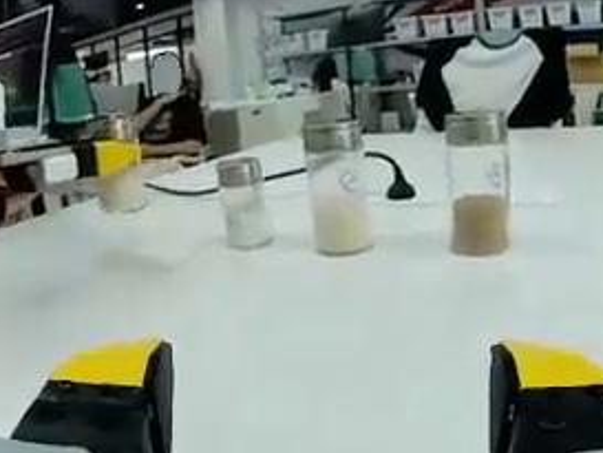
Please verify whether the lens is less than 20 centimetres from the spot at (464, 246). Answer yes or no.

no

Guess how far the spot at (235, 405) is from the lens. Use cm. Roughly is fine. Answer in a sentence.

Along the camera's viewing axis, the spot at (235, 405) is 24 centimetres out.

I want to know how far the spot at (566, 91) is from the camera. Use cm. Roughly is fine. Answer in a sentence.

Relative to the camera, the spot at (566, 91) sits at a depth of 95 centimetres.

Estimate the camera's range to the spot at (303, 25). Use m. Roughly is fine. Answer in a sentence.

The spot at (303, 25) has a depth from the camera of 5.35 metres.

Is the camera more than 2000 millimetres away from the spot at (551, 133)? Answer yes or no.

no

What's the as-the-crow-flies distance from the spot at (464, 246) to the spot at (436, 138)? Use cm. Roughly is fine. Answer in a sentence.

The real-world distance between the spot at (464, 246) and the spot at (436, 138) is approximately 71 centimetres.

